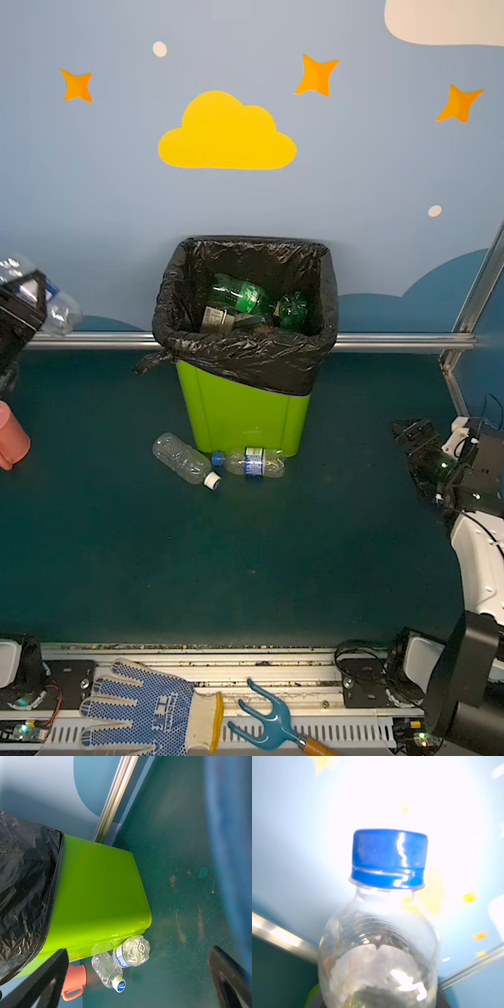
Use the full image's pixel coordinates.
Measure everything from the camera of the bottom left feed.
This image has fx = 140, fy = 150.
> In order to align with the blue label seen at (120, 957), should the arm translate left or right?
Left, judging by the image.
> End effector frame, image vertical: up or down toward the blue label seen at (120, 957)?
Direction: down.
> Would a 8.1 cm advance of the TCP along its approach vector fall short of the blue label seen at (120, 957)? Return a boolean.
True
